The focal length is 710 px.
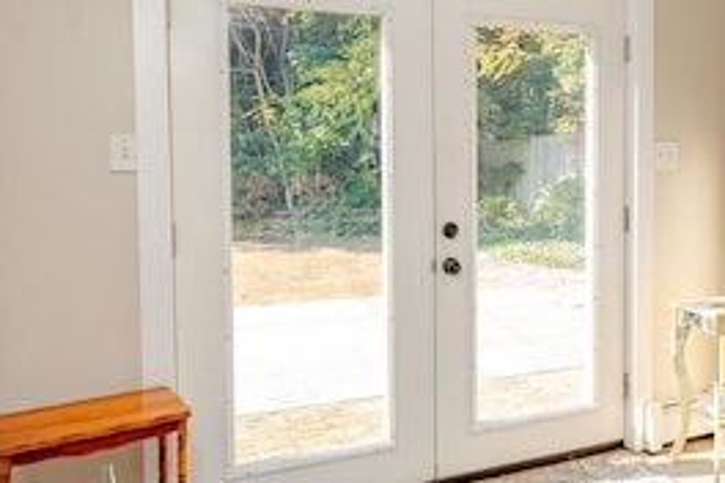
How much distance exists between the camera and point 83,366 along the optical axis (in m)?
2.52

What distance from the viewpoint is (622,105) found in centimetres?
292

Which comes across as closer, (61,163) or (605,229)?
(61,163)

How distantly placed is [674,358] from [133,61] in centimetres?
237

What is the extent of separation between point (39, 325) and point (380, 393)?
3.73 ft

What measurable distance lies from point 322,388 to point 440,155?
0.97 metres

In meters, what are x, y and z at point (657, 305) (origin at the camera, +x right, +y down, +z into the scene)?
(1.34, 0.29, 3.01)

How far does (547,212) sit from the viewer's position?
292 cm

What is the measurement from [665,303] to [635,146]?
731mm

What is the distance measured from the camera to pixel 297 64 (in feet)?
8.59

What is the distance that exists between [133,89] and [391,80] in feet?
2.80

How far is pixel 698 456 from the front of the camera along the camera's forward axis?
115 inches

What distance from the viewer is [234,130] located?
8.56 ft

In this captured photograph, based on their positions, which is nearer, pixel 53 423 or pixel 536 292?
pixel 53 423

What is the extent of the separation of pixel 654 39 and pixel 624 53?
0.15 meters

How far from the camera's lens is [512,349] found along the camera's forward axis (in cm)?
295

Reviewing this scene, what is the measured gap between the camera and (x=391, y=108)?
2693 mm

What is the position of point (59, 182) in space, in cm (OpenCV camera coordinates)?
(-88, -19, 246)

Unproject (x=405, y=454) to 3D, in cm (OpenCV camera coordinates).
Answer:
(20, 82, 286)

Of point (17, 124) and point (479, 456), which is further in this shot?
point (479, 456)

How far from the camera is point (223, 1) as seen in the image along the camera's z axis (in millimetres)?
2541
